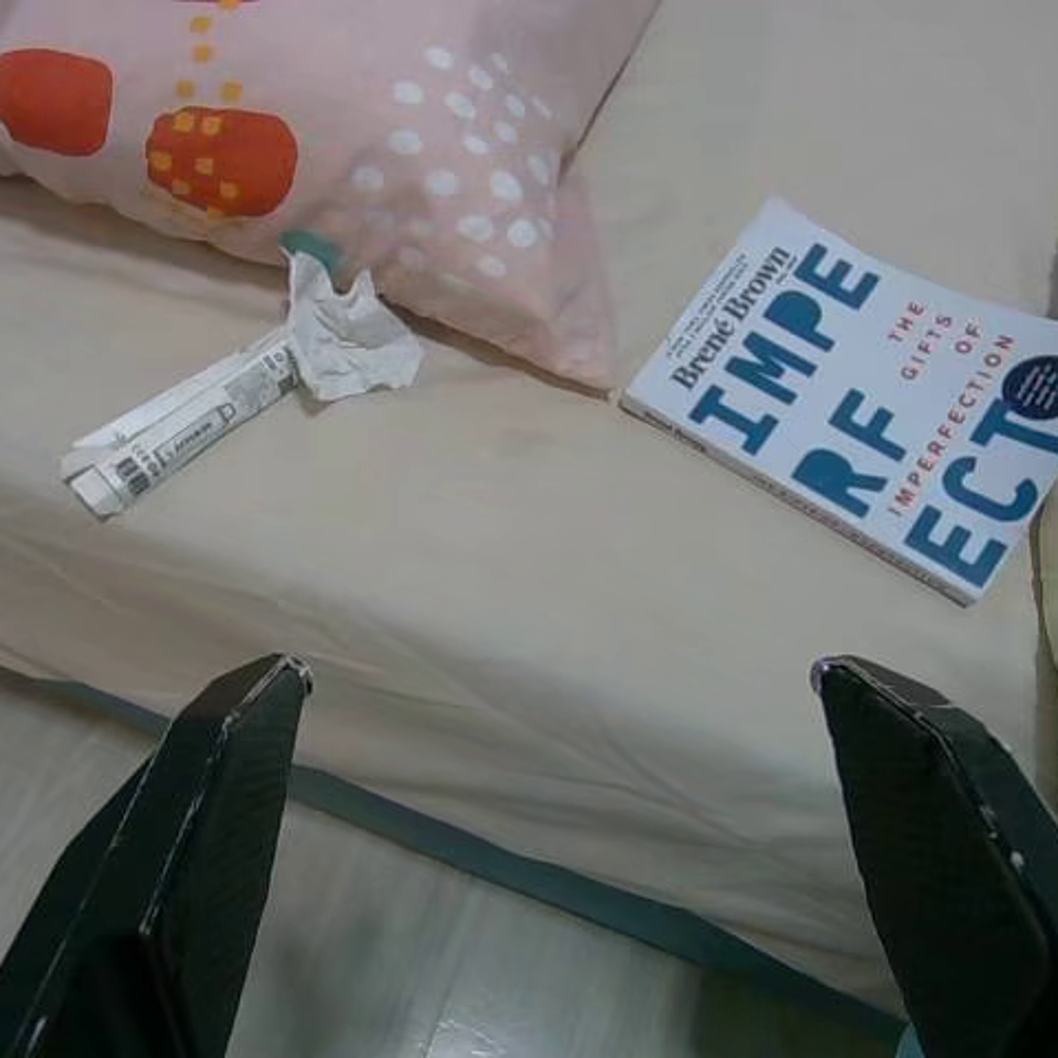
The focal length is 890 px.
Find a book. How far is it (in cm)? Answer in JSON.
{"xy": [909, 408], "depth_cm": 46.3}
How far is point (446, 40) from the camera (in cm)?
43.9
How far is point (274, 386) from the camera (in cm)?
46.0
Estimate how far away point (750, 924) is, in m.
0.473
